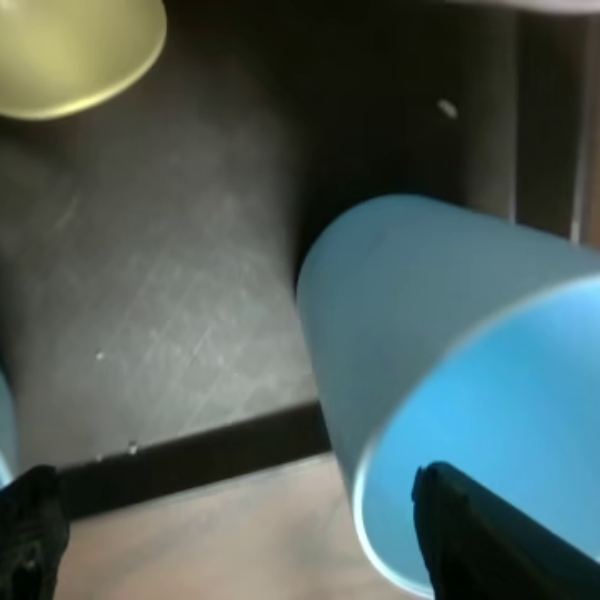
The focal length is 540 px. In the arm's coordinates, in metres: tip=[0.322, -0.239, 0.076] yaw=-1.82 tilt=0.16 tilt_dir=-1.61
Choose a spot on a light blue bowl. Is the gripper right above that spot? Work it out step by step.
Light blue bowl: pixel (529, 360)
Spot straight below the gripper: (192, 306)
Gap right in the picture ≈ 0.080 m
Gap up in the picture ≈ 0.003 m
Picture right, in the arm's axes = (cos(yaw), sin(yaw)) = (cos(-1.82), sin(-1.82)) = (-0.247, -0.969)
Picture up, in the arm's axes = (-sin(yaw), cos(yaw)) = (0.969, -0.247)
Move = gap right × picture right + gap up × picture up = 0.080 × (-0.247, -0.969) + 0.003 × (0.969, -0.247) = (-0.017, -0.078) m
Goal = tip + move = (0.322, -0.239) + (-0.017, -0.078) = (0.305, -0.317) m
Distance to move = √((-0.017)² + (-0.078)²) = 0.080 m
Lined up (within 0.02 m)? 0.080 ≥ 0.02, so no
